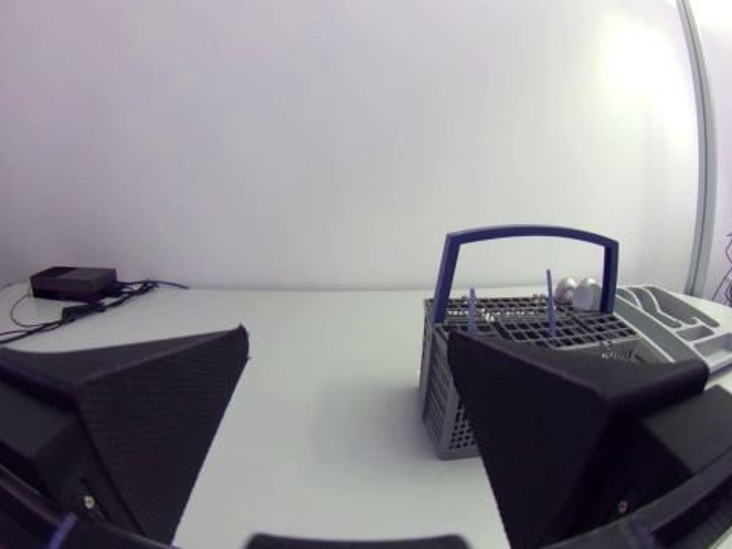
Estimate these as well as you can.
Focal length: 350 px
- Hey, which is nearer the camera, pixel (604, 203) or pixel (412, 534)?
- Pixel (412, 534).
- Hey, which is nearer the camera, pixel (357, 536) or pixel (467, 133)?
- Pixel (357, 536).
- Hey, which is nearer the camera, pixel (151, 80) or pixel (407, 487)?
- Pixel (407, 487).
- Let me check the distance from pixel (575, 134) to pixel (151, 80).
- Approximately 113.0 centimeters.
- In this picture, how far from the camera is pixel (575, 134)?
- Approximately 78.3 centimeters.
